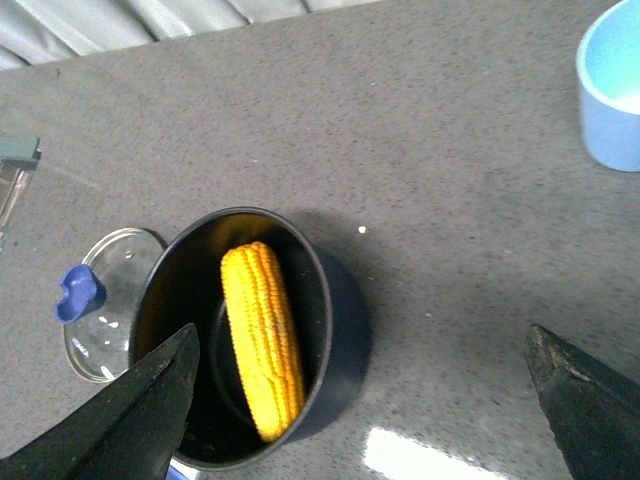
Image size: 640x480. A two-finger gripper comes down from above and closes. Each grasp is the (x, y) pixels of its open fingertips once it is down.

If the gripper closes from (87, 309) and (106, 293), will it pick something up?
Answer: No

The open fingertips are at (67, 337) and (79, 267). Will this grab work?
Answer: No

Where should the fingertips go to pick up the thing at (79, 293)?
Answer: [[86, 335], [108, 260]]

